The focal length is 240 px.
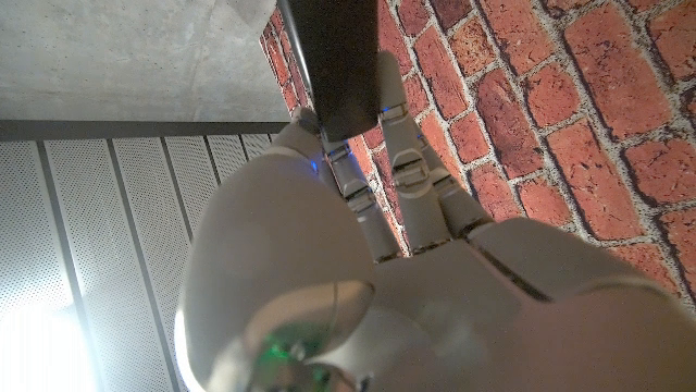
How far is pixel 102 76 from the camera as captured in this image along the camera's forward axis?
0.893 m

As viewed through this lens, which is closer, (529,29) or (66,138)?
(529,29)

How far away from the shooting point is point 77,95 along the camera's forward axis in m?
0.925

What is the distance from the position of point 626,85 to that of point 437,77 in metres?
0.282

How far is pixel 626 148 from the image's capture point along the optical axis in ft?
1.172

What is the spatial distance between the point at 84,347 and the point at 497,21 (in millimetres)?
1481

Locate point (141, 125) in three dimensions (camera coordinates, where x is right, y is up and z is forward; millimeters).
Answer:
(-985, 343, 1191)

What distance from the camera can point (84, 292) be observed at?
2.954ft

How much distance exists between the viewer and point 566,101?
0.391 metres

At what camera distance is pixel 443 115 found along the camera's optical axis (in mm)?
526

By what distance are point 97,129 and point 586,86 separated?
1.631 metres

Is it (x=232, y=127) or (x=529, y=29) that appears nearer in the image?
(x=529, y=29)

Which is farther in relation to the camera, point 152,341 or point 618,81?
point 152,341

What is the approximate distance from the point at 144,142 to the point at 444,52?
1355 mm

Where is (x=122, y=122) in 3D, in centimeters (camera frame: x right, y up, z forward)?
(-103.9, 34.4, 114.4)

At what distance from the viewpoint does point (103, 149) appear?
107.0 centimetres

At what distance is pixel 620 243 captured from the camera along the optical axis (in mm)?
378
